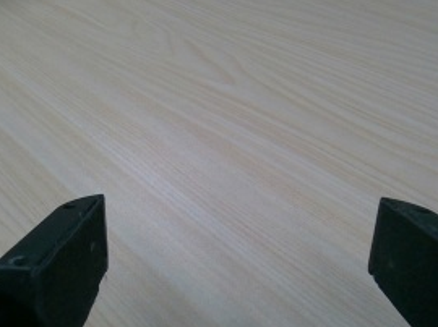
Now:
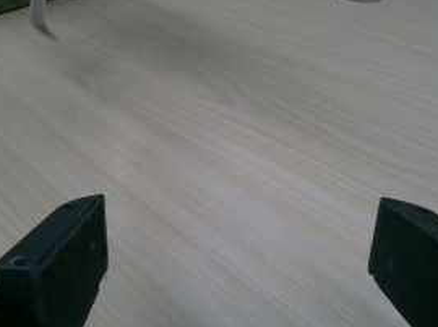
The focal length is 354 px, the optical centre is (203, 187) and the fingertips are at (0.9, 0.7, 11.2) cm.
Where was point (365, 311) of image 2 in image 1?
[374, 301]
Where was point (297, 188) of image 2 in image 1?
[302, 171]
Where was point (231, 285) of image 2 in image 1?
[232, 273]
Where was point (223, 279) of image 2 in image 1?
[224, 266]
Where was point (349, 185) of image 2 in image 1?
[356, 168]
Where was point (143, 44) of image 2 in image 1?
[140, 19]
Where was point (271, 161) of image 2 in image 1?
[275, 142]
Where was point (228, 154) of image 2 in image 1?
[229, 135]
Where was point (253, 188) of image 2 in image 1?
[256, 171]
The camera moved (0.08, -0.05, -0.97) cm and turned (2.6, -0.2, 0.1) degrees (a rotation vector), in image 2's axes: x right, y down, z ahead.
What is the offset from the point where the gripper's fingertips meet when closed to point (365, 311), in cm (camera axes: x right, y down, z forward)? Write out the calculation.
Match in image 1: (374, 301)
Lens distortion: small
With the camera's turn undone = (374, 301) rotated by (-2.6, 0.2, -0.1) degrees = (378, 319)
Shift in x = 378 - 365 = 13 px
Pixels from centre = 378 - 203 = 175 px
Depth = (focal length · move right - pixels from centre · move ahead) / shift = (354 · 0.08 - 175 · (-0.97)) / 13 = (28.32 - (-169.75)) / 13 = 198.07 / 13 = 15.2 cm
Right of the camera = (x - centre x) · depth / focal length = (365 - 203) · 15.2 / 354 = 7.0 cm
Down from the camera = (y - centre y) · depth / focal length = (311 - 187) · 15.2 / 354 = 5.3 cm
From the fingertips = (right, down, depth) - fingertips = (7.0, 5.3, 15.2) - (0.9, 0.7, 11.2) = (6.1, 4.6, 4.0) cm
Is that point where the fingertips would close? no
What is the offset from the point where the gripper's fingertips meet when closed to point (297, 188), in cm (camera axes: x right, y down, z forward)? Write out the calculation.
Match in image 1: (302, 171)
Lens distortion: small
With the camera's turn undone = (302, 171) rotated by (-2.6, 0.2, -0.1) degrees = (303, 187)
Shift in x = 303 - 297 = 6 px, too small to triangulate
Depth by eye ≈ 19.9 cm
Right of the camera = (x - centre x) · depth / focal length = (297 - 203) · 19.9 / 354 = 5.3 cm
Down from the camera = (y - centre y) · depth / focal length = (188 - 187) · 19.9 / 354 = 0.1 cm
From the fingertips = (right, down, depth) - fingertips = (5.3, 0.1, 19.9) - (0.9, 0.7, 11.2) = (4.4, -0.6, 8.7) cm
Is that point where the fingertips would close? no
